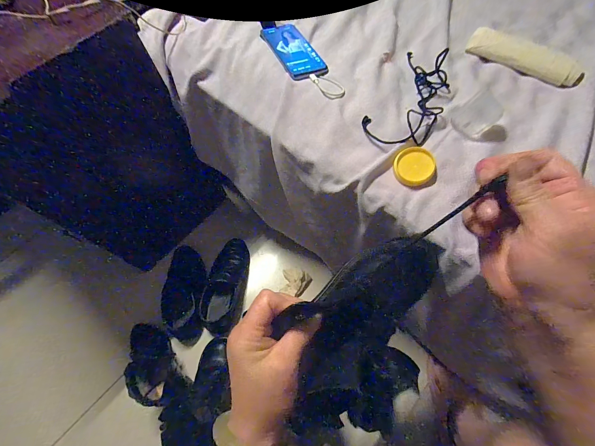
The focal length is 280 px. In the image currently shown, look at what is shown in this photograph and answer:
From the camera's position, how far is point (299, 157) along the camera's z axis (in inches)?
18.49

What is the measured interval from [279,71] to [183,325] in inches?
26.39

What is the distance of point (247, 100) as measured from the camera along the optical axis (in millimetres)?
507

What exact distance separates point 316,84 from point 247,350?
435 mm

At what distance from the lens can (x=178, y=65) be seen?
22.33 inches

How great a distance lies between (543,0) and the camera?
606mm

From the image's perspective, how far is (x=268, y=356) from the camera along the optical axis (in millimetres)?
224

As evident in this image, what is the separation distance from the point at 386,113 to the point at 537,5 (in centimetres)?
50.1

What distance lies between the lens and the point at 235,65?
521 mm

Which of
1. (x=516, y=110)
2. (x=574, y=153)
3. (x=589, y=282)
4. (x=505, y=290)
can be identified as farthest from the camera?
(x=516, y=110)

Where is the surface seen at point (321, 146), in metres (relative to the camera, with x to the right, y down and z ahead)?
(0.040, -0.125, 0.459)

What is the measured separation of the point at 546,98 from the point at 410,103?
0.687 ft

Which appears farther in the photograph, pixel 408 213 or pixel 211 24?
pixel 211 24

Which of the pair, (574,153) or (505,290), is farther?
(574,153)

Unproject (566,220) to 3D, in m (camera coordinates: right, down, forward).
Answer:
(0.166, -0.002, 0.173)

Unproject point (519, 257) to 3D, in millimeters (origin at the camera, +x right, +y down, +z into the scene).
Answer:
(151, 24, 191)

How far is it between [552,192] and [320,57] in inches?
17.97

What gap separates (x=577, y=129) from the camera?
402mm

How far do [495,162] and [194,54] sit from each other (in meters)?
0.57

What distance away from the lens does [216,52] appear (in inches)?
21.02

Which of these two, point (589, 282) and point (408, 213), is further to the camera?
point (408, 213)

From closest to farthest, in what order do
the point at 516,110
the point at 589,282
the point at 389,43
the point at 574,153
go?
the point at 589,282, the point at 574,153, the point at 516,110, the point at 389,43

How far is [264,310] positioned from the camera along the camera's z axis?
0.23m
